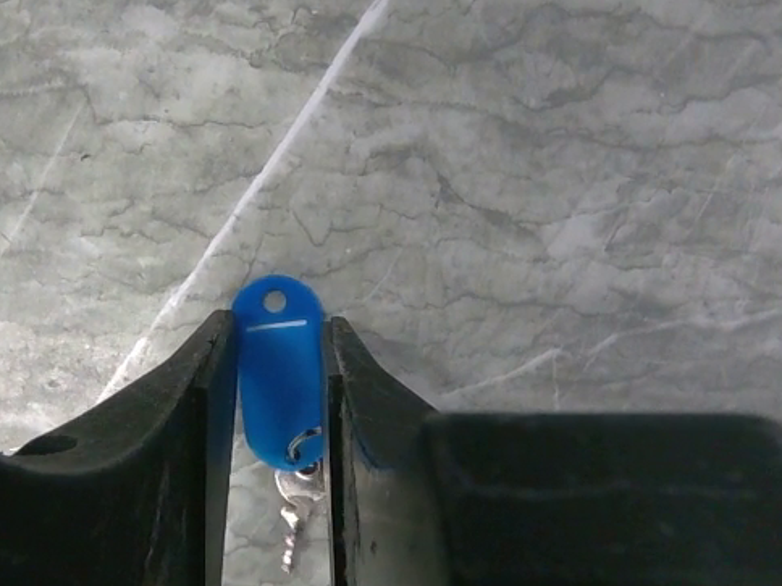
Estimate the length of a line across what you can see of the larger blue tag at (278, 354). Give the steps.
Actual size ≈ 4.7 cm
Opposite edges: (278, 275), (278, 467)
Size in pixels = 467 - 275 = 192 px
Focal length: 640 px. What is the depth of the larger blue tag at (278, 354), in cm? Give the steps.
Distance = focal length * actual size / size in pixels = 640 * 4.7 / 192 = 15.7 cm
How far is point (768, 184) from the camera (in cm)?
15.0
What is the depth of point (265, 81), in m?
0.14
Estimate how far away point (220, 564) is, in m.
0.12
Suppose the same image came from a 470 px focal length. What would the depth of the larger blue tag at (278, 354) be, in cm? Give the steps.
Distance = focal length * actual size / size in pixels = 470 * 4.7 / 192 = 11.5 cm
